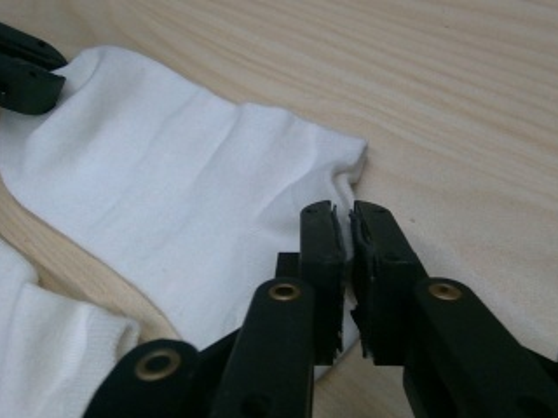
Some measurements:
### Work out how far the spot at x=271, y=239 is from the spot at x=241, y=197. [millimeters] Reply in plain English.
As the crow flies, the spot at x=271, y=239 to the spot at x=241, y=197 is 20 millimeters.

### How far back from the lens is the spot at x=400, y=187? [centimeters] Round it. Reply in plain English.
The distance between the lens and the spot at x=400, y=187 is 13 centimeters.

